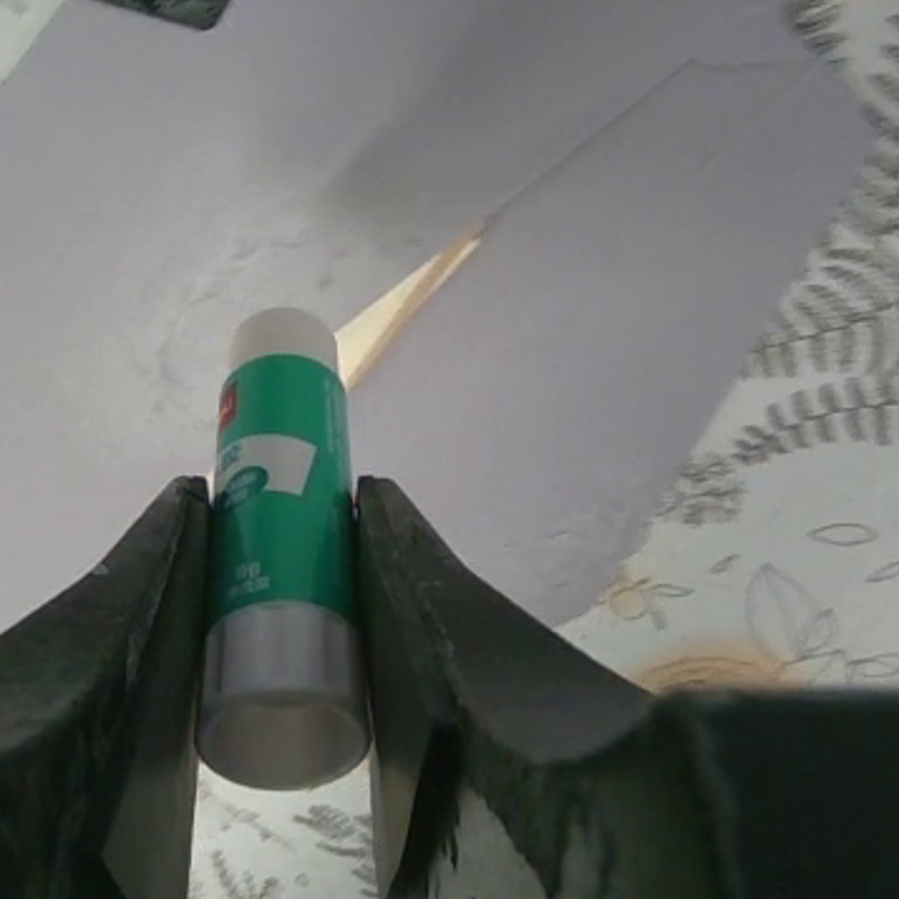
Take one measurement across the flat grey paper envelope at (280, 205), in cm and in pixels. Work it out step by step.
True span ≈ 15.7 cm
Opposite edges: (44, 30), (663, 489)
Span in the image = √((663 - 44)² + (489 - 30)²) = 771 px
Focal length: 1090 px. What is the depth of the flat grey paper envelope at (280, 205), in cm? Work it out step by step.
Distance = focal length · true span / span in the image = 1090 · 15.7 / 771 = 22.2 cm
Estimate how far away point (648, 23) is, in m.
0.194
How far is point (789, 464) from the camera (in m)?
0.222
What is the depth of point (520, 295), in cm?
21.8
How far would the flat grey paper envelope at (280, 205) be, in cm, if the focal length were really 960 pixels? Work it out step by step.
Distance = focal length · true span / span in the image = 960 · 15.7 / 771 = 19.5 cm
